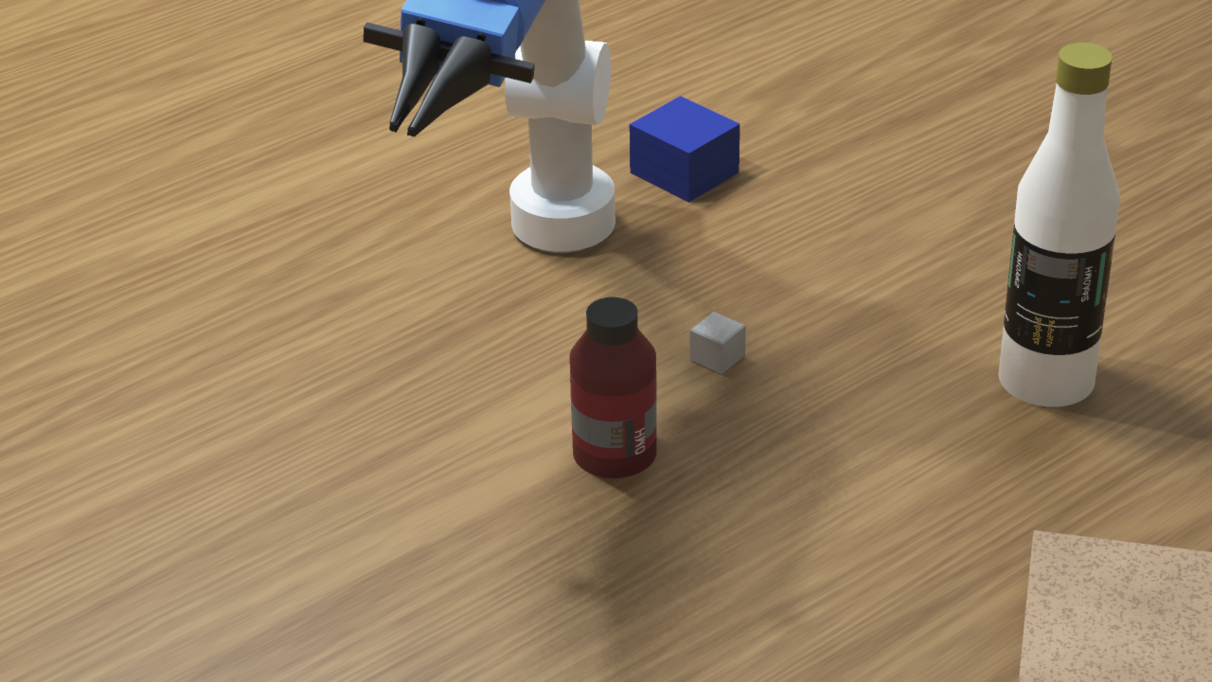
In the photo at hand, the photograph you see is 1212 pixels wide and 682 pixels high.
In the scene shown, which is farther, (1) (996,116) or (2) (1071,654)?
(1) (996,116)

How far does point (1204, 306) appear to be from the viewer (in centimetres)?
151.4

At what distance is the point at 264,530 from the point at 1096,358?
0.517m

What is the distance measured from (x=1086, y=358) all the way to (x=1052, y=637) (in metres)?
0.238

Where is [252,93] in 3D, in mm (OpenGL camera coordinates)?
(-269, 188, -1757)

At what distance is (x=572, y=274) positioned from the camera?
155.7cm

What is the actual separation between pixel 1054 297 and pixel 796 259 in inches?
9.10

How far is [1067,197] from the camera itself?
4.418ft

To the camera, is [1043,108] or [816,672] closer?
[816,672]

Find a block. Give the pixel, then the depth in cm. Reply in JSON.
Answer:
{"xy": [718, 342], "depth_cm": 145.1}

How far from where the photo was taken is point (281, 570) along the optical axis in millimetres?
1324

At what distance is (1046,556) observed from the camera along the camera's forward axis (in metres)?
1.292

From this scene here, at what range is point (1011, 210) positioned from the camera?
1.609m

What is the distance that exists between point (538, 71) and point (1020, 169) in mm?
377

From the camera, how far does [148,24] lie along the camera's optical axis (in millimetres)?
1847

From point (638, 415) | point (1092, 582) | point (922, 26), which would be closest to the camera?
point (1092, 582)

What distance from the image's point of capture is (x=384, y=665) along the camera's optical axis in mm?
1261

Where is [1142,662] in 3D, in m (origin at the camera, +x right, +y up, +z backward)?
(0.284, -0.170, -1.224)
